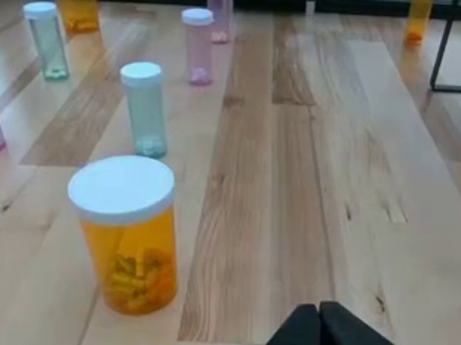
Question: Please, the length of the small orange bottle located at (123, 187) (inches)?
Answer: 3.0 inches

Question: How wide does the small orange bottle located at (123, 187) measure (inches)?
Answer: 1.5 inches

